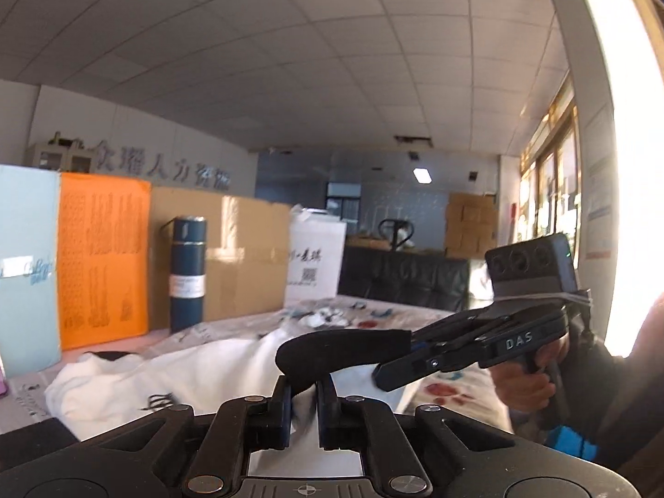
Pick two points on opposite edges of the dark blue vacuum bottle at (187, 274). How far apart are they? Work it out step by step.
Actual size ≈ 6.3 cm
Edge pixels: (170, 274), (205, 275)
Apparent size = √((205 − 170)² + (275 − 274)²) = 35 px
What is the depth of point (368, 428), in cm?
8.7
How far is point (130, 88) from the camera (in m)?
3.058
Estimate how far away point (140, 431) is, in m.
0.079
